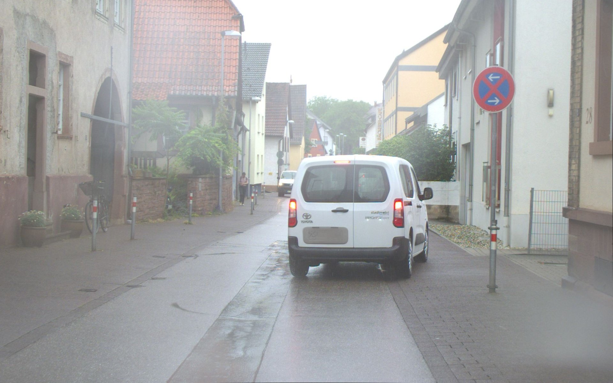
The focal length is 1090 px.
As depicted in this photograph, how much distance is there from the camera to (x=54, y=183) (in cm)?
2138

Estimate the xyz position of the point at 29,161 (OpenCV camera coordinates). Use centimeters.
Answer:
(-491, -47, 1950)

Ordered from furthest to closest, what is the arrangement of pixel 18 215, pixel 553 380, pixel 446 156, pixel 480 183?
1. pixel 446 156
2. pixel 480 183
3. pixel 18 215
4. pixel 553 380

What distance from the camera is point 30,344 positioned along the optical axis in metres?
9.18

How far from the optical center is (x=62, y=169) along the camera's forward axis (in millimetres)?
21826

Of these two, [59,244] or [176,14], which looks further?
[176,14]

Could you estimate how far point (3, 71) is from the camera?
18.3 metres

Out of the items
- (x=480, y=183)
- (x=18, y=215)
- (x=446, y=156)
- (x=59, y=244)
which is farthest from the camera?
(x=446, y=156)

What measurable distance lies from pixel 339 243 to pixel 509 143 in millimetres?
11838

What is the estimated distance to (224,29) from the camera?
41709 millimetres

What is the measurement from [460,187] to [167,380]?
105ft

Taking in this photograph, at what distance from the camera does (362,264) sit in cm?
1541

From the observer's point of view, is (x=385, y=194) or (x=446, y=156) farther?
(x=446, y=156)

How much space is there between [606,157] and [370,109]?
9.88 ft

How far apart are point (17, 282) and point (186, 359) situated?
17.1ft

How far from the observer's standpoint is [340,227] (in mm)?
15392

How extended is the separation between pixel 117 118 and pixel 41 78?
7.46 m

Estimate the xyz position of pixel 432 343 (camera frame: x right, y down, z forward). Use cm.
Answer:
(119, 144, 1018)

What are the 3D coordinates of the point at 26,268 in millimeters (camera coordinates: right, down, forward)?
(-3993, 1150, 15691)

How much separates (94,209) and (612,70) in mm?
12125

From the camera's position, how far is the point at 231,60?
40.8 m

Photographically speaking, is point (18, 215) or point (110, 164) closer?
point (18, 215)

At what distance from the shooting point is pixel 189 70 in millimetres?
40337
